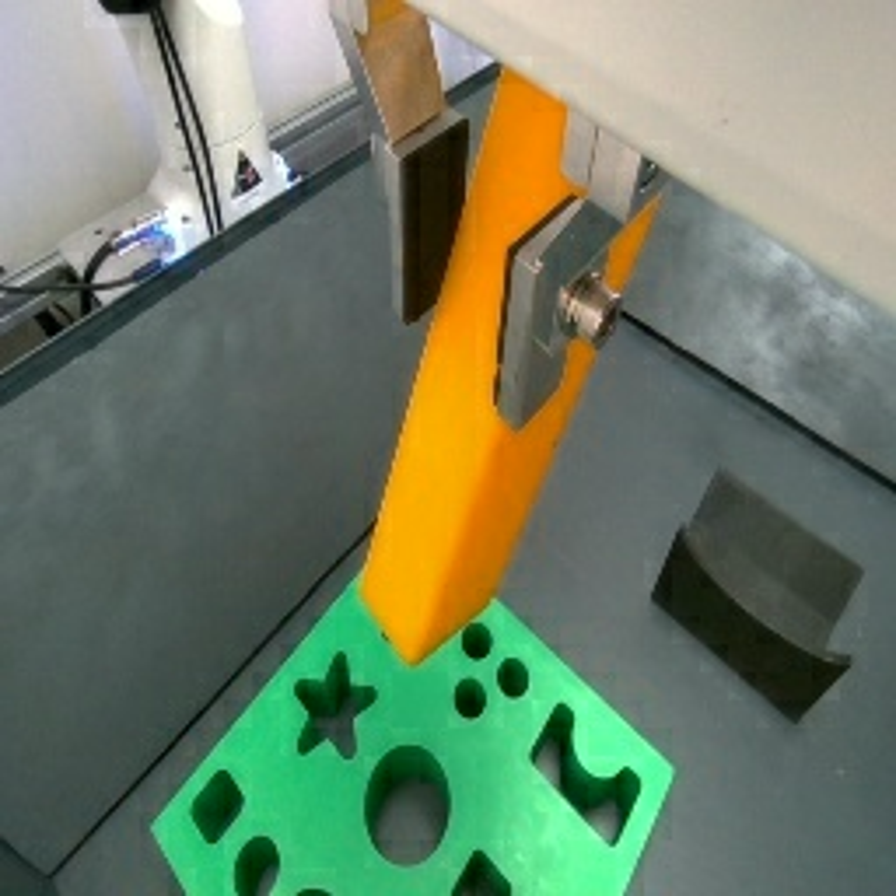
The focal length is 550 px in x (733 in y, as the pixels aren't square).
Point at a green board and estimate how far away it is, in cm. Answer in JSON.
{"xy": [537, 785], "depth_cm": 33.8}
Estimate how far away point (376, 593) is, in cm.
20.3
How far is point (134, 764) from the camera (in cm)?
38.4
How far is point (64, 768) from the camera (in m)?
0.362
